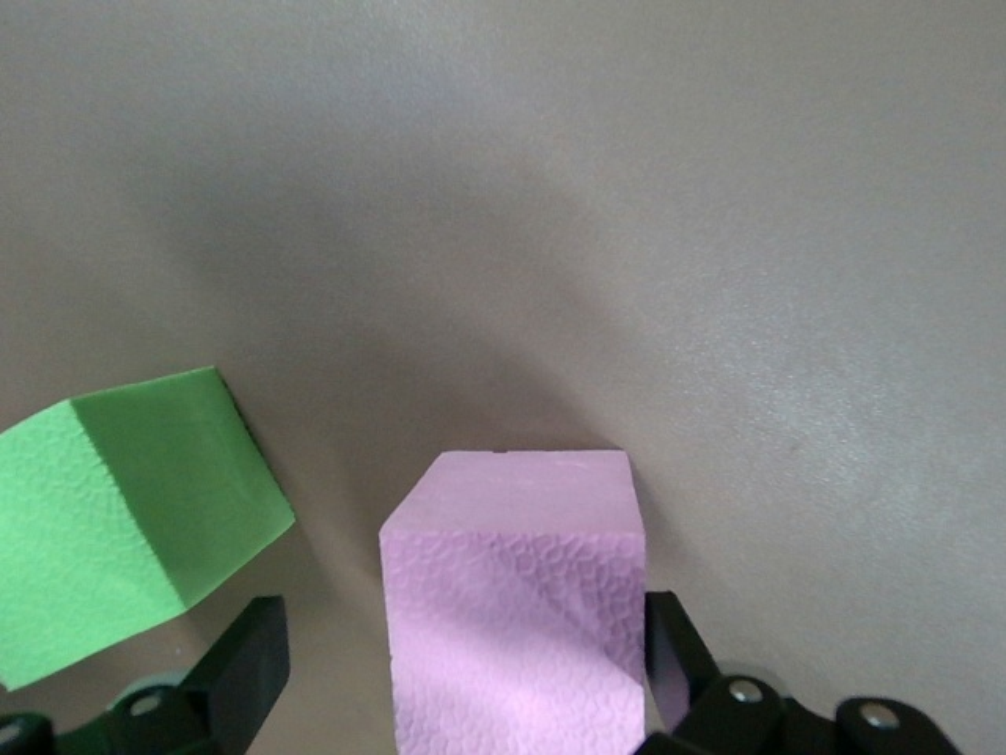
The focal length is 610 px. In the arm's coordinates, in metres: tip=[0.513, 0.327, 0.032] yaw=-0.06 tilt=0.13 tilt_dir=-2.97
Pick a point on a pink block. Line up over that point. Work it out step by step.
Pink block: pixel (517, 598)
Spot straight below the gripper: (466, 601)
Offset right in the picture ≈ 0.017 m
Offset up in the picture ≈ 0.016 m
Picture right, in the arm's axes = (cos(yaw), sin(yaw)) = (cos(-0.06), sin(-0.06)) = (0.998, -0.060)
Picture up, in the arm's axes = (-sin(yaw), cos(yaw)) = (0.060, 0.998)
Move = offset right * picture right + offset up * picture up = 0.017 * (0.998, -0.060) + 0.016 * (0.060, 0.998) = (0.018, 0.015) m
Target = tip + move = (0.513, 0.327) + (0.018, 0.015) = (0.531, 0.342) m
Length of the move = sqrt(0.018^2 + 0.015^2) = 0.023 m
Already lined up (within 0.02 m)? 0.023 >= 0.02, so no
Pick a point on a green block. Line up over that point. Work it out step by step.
Green block: pixel (135, 518)
Spot straight below the gripper: (466, 601)
Offset right in the picture ≈ -0.080 m
Offset up in the picture ≈ 0.027 m
Picture right, in the arm's axes = (cos(yaw), sin(yaw)) = (cos(-0.06), sin(-0.06)) = (0.998, -0.060)
Picture up, in the arm's axes = (-sin(yaw), cos(yaw)) = (0.060, 0.998)
Move = offset right * picture right + offset up * picture up = -0.080 * (0.998, -0.060) + 0.027 * (0.060, 0.998) = (-0.078, 0.032) m
Target = tip + move = (0.513, 0.327) + (-0.078, 0.032) = (0.435, 0.359) m
Length of the move = sqrt((-0.078)^2 + 0.032^2) = 0.084 m
Already lined up (within 0.02 m)? 0.084 >= 0.02, so no
